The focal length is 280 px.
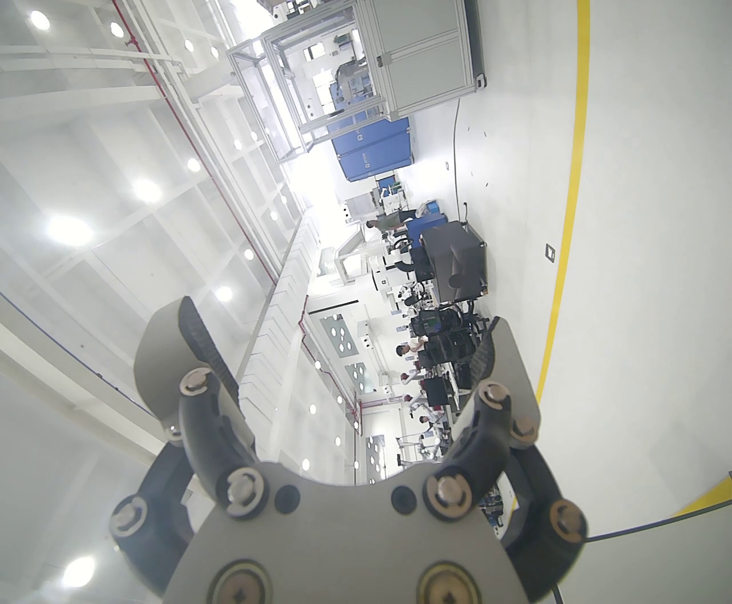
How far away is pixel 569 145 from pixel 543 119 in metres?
0.254

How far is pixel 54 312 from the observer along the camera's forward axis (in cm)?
278.6

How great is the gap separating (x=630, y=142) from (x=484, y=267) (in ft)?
7.210

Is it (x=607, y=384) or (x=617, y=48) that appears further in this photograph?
(x=607, y=384)

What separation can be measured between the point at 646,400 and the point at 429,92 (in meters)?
2.307

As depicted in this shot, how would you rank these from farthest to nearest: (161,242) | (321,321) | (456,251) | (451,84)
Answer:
(321,321)
(161,242)
(456,251)
(451,84)

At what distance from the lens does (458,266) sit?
3.009 metres

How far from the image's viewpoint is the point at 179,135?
4.996 metres

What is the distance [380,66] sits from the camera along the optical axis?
1894 mm

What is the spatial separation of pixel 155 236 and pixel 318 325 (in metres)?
4.018

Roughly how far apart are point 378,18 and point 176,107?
16.520 feet

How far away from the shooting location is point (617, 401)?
51.35 inches

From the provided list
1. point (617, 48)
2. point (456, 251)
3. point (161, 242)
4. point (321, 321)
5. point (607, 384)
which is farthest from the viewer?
point (321, 321)

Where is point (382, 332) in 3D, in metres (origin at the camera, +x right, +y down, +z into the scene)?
(0.802, 0.692, 6.939)

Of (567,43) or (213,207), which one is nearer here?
(567,43)

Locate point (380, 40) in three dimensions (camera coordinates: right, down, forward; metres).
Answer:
(0.210, -1.852, 1.813)

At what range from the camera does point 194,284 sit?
4.840 m

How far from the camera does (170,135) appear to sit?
484.2 cm

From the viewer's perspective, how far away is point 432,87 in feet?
6.424

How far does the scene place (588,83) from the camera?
101.0 cm

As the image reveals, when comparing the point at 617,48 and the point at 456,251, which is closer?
the point at 617,48

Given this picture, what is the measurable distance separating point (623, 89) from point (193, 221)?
577.0cm

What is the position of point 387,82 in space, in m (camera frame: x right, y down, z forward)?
(0.272, -1.644, 1.951)
